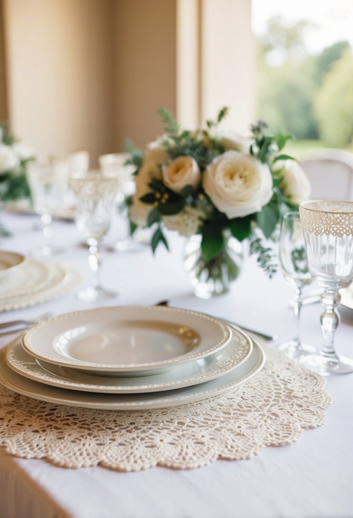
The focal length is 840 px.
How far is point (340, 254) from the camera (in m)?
0.927
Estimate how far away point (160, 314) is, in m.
1.036
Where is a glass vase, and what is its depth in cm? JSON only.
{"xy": [213, 268], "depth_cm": 125.8}
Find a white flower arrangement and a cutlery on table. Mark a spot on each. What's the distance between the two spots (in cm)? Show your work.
White flower arrangement: at (216, 186), depth ≈ 113.2 cm
Cutlery on table: at (233, 323), depth ≈ 109.5 cm
Gap in the image plane ≈ 18.4 cm
Depth gap = 113.2 − 109.5 = 3.7 cm
Straight-line distance = √(gap in the image plane² + depth gap²) = √(18.4² + 3.7²) = 18.8 cm
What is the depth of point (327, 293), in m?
0.964
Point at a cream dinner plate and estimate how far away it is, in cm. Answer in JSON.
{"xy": [133, 383], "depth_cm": 86.8}
